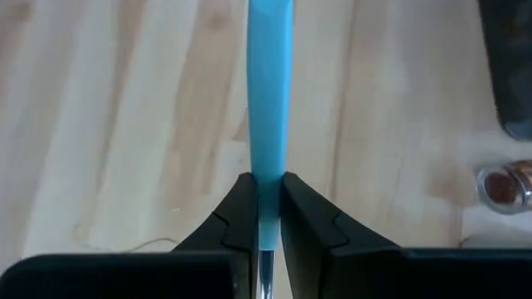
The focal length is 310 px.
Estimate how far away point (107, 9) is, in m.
0.261
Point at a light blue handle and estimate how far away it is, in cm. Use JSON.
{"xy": [271, 1], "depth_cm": 9.6}
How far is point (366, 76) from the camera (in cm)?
27.4
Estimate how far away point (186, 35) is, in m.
0.264
